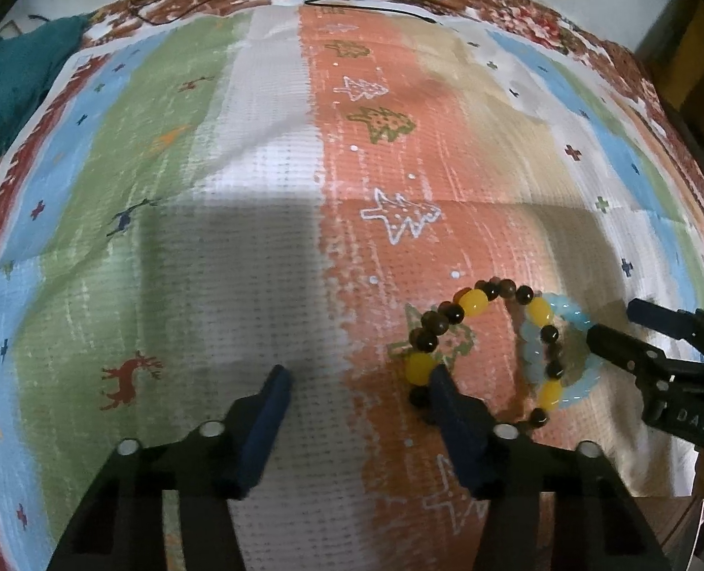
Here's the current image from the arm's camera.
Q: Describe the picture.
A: A robot gripper's open jaws are over a striped cloth printed with trees and reindeer, where a dark and yellow bead bracelet overlaps a pale turquoise one, with another black gripper at the right.
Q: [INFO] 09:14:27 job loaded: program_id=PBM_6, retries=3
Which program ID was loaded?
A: PBM_6
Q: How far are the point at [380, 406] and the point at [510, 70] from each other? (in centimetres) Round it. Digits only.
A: 41
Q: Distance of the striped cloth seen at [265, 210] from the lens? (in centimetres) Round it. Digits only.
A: 14
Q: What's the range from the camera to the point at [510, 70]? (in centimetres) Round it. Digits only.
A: 28
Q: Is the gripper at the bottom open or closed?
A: Open
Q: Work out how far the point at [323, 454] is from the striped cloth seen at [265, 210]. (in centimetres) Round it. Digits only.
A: 11
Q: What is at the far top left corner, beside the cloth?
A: It is a piece of dark teal fabric.
